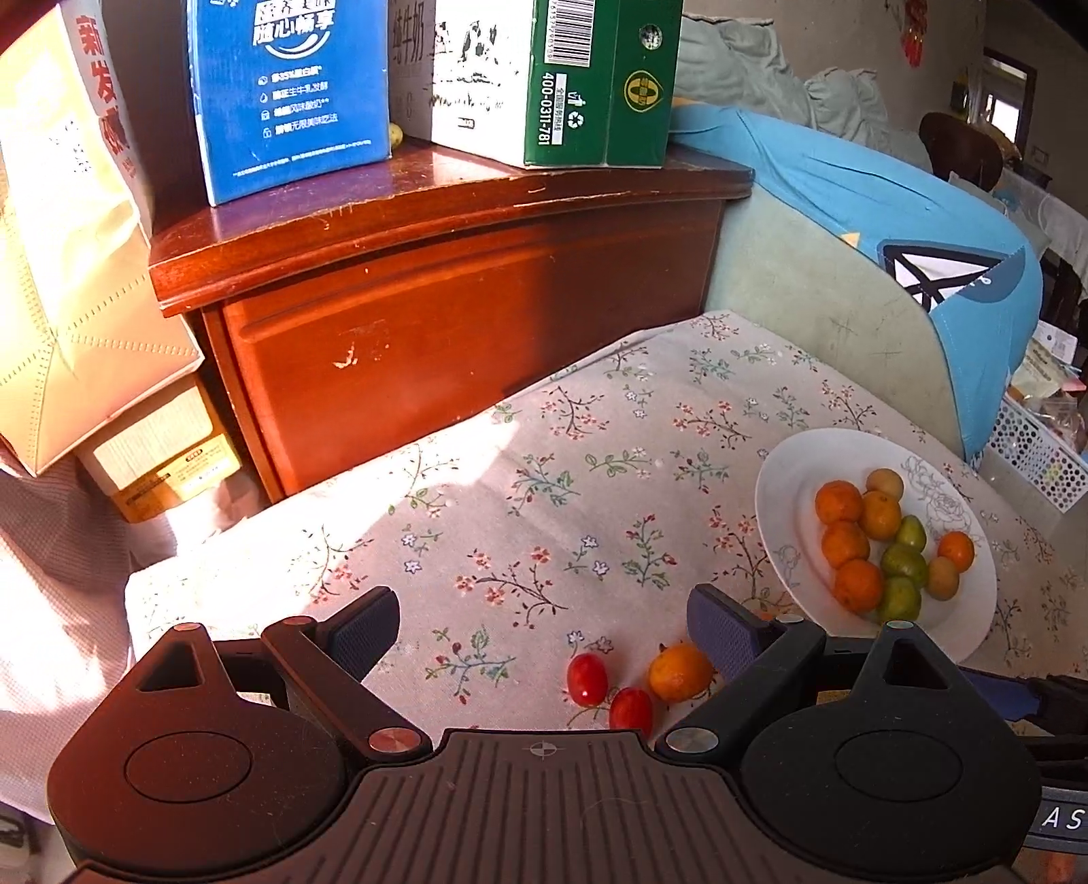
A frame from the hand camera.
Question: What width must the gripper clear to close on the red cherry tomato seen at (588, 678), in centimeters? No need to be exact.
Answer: 2 centimeters wide.

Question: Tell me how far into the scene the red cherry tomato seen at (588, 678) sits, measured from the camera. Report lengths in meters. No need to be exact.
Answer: That's 0.22 meters.

